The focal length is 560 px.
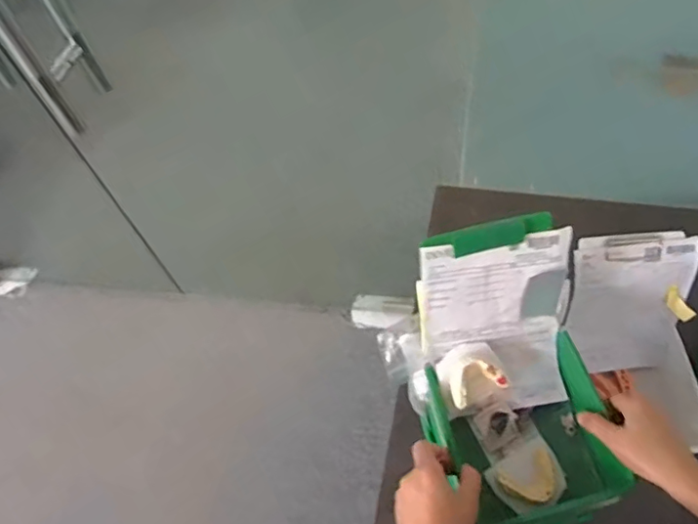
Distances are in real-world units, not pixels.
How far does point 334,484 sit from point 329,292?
0.572 m

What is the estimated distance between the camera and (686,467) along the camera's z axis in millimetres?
454

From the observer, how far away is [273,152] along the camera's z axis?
1652 millimetres

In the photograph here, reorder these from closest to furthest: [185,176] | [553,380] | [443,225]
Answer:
[553,380]
[443,225]
[185,176]

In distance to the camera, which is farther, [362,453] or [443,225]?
[362,453]

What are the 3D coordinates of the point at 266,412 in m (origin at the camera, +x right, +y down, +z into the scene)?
(-0.215, 0.402, 1.529)

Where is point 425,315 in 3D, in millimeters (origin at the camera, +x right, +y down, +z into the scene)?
(77, 53, 550)

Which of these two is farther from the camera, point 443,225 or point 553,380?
point 443,225

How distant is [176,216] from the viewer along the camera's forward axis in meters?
1.521

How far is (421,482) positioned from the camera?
484mm

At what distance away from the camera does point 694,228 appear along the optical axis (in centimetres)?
90.5

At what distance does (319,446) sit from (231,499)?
25.7 cm

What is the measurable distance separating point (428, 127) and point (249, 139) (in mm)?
978

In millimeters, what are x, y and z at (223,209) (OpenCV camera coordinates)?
(-333, -140, 1555)

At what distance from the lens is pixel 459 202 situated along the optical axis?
0.946m

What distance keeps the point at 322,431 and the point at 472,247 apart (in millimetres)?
1169

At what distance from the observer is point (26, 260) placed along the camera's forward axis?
199.3 centimetres

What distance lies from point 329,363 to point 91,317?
94.7 cm

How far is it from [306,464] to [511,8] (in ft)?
6.683

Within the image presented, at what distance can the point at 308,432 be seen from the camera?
154.7 centimetres

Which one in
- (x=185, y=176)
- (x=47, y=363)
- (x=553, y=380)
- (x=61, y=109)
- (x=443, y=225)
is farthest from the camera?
(x=47, y=363)

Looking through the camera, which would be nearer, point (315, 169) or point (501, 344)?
point (501, 344)

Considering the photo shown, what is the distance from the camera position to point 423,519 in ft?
1.521
